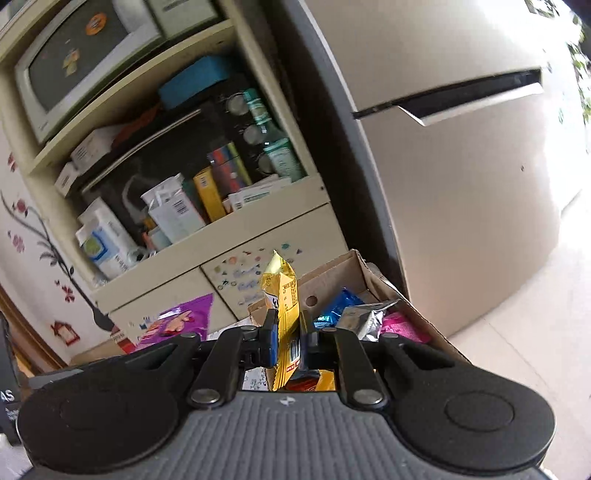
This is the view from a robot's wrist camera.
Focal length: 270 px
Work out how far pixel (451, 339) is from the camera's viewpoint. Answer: 22.6 in
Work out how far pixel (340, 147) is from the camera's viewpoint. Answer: 20.2 in
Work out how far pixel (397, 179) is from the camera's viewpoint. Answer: 15.1 in
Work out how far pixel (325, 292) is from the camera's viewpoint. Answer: 17.1 in
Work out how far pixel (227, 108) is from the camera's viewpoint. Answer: 18.4 in
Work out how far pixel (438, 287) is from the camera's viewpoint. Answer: 19.3 in
